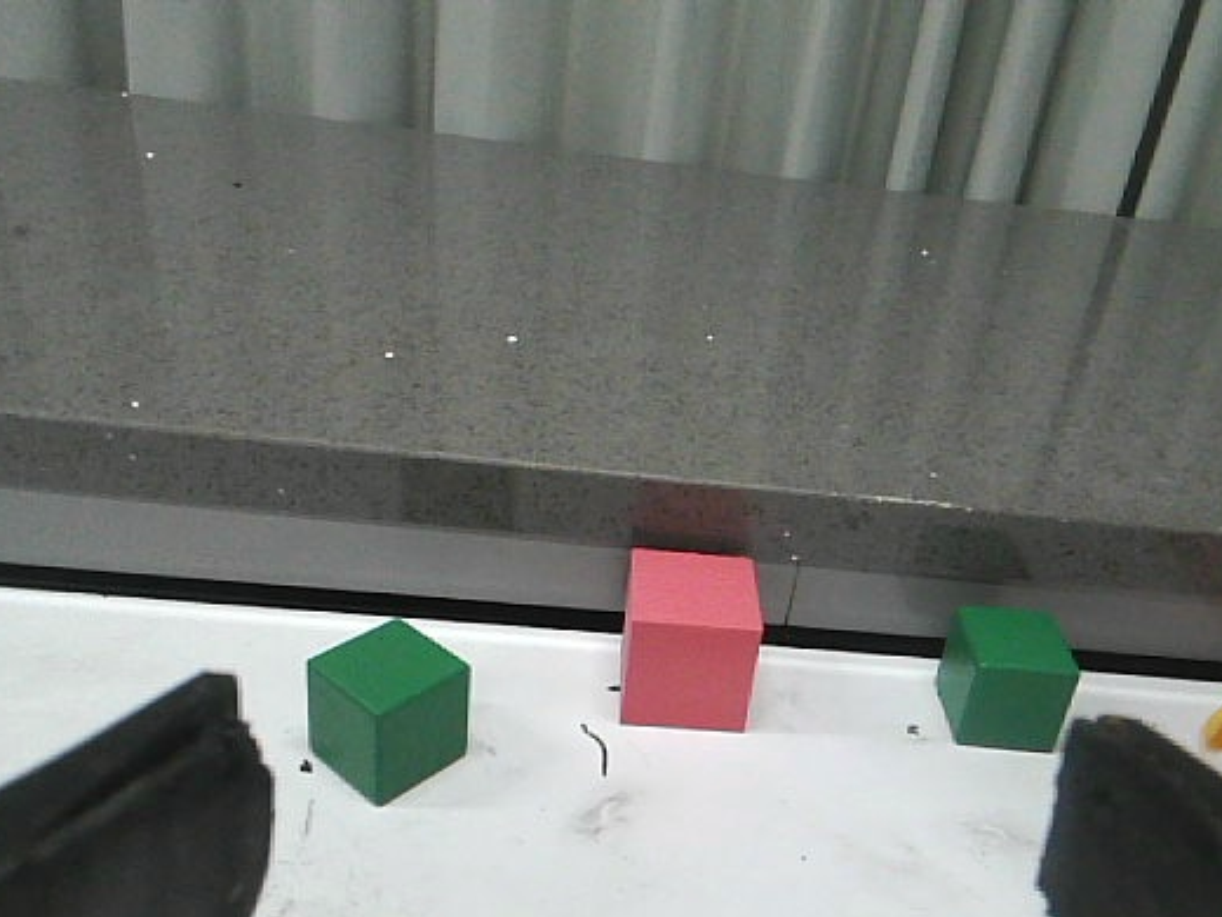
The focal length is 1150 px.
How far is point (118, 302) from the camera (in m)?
0.652
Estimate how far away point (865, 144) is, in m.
1.123
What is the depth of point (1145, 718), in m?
0.595
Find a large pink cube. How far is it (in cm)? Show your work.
Location: (692, 640)
Edge pixels: (685, 728), (699, 557)
Apparent size = √((699 − 685)² + (728 − 557)²) = 172 px
Physical size ≈ 8.1 cm
Depth = focal length × physical size ÷ apparent size = 1150 × 8.1 ÷ 172 = 54.2 cm
